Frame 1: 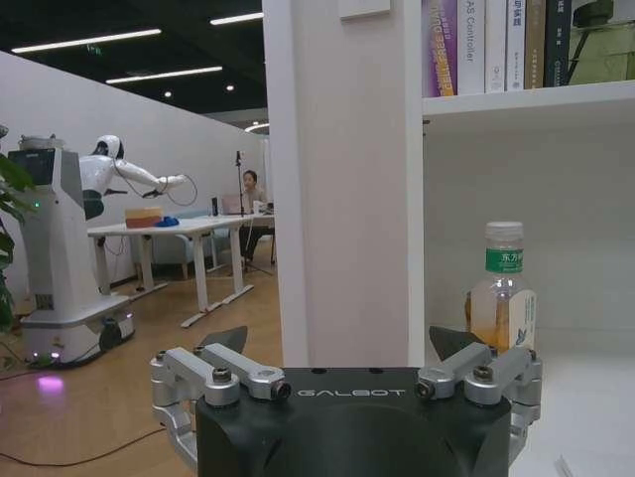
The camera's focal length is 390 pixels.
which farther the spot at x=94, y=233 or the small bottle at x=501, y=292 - The spot at x=94, y=233
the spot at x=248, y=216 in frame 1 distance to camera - 4.02 m
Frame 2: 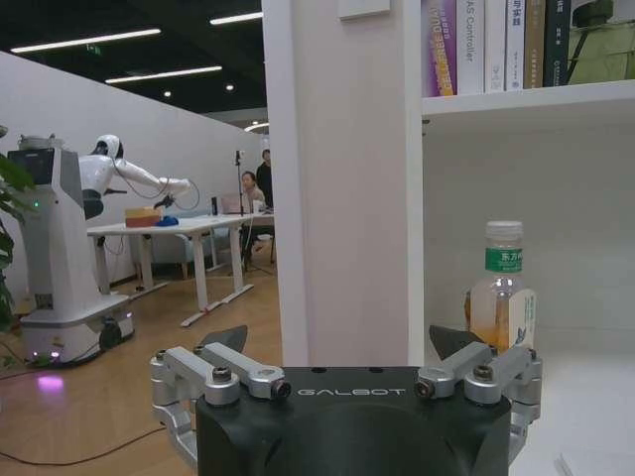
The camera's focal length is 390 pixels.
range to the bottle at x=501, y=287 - 0.44 m
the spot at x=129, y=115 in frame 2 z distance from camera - 4.77 m
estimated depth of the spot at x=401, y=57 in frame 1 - 0.65 m
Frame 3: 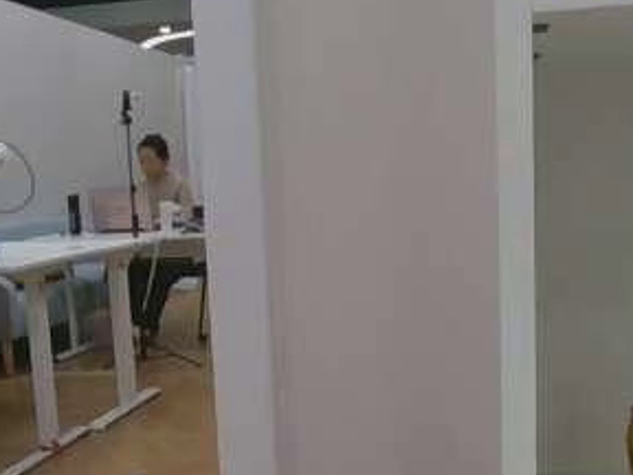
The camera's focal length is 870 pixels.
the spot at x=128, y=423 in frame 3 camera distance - 3.56 m
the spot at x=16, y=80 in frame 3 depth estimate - 5.97 m
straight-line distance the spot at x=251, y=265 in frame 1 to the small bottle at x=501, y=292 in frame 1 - 4.85 m
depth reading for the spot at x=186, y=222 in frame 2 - 3.47 m
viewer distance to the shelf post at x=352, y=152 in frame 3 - 0.71 m
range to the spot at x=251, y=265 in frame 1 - 5.16 m
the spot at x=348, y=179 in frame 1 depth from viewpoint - 0.70 m
